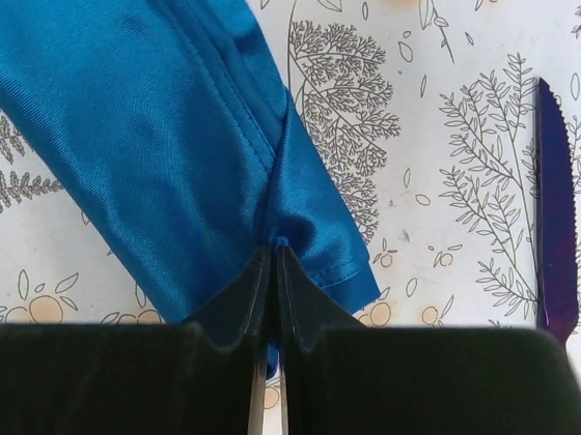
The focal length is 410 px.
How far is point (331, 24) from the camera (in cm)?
14.9
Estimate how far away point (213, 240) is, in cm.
14.5
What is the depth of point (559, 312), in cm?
18.9
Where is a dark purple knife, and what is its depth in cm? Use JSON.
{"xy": [557, 234], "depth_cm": 18.1}
